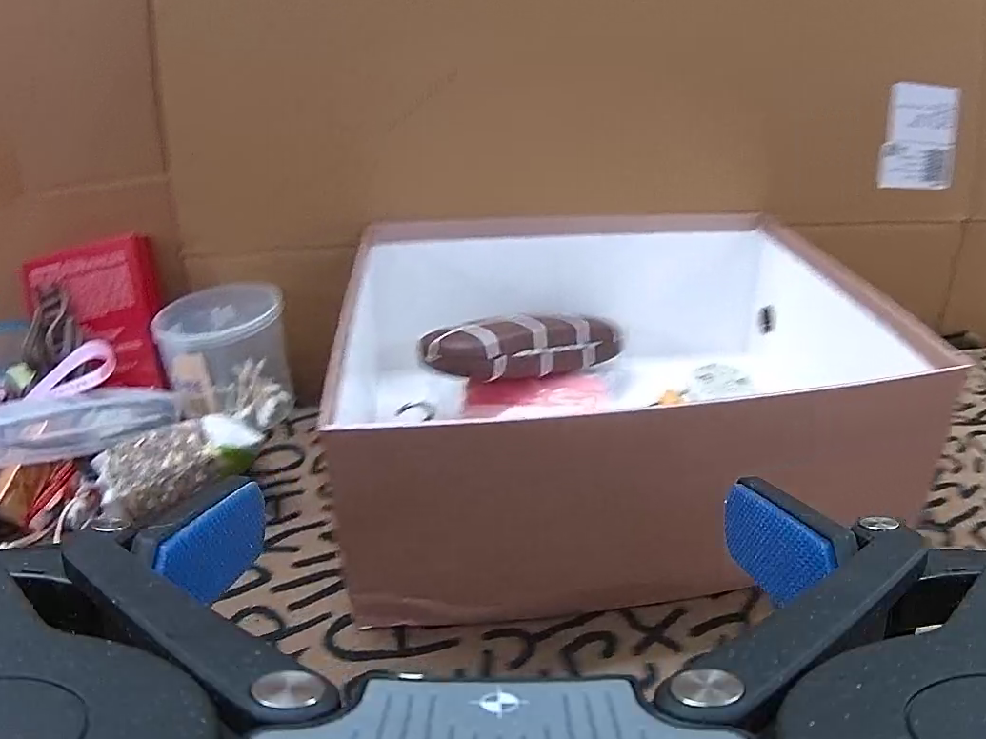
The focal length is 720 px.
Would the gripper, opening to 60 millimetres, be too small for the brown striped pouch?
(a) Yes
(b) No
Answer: b
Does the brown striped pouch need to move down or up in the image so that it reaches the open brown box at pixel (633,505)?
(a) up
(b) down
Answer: b
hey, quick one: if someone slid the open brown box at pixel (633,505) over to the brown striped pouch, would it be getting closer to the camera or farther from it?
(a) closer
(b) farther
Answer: b
